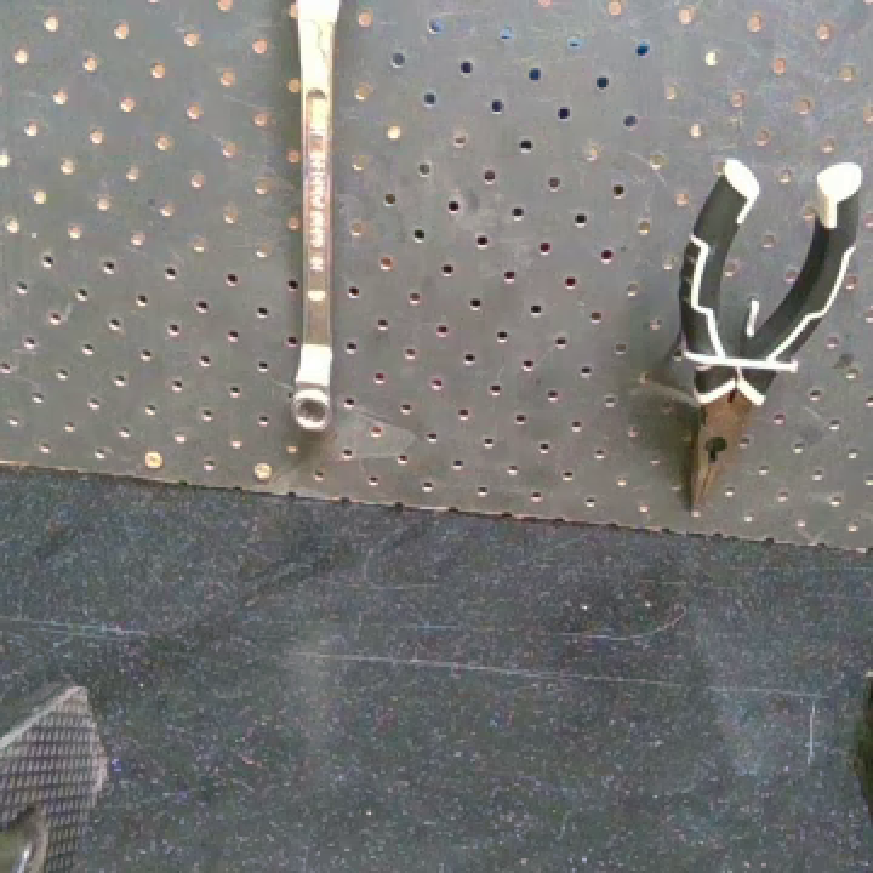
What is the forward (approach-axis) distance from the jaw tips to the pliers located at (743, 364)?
22.2 centimetres.

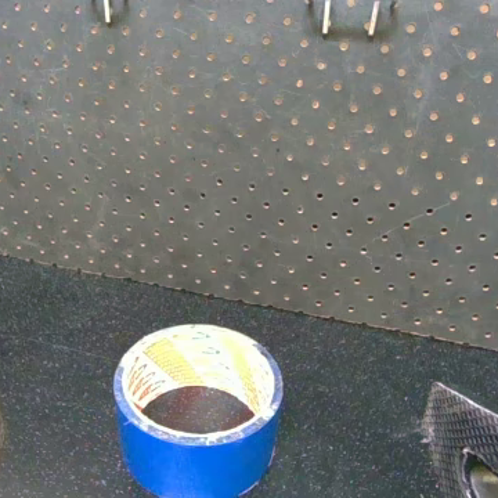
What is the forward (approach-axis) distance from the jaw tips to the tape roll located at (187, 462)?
7.4 centimetres.

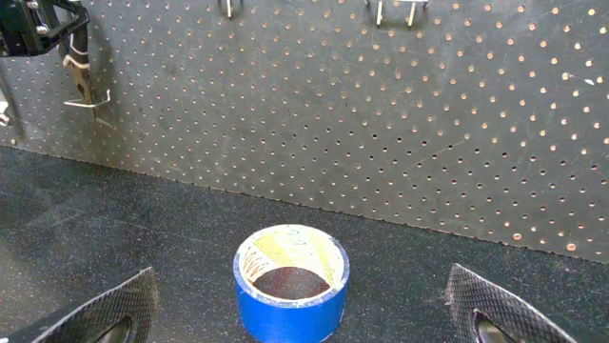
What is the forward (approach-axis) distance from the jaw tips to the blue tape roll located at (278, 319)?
7.4 centimetres.

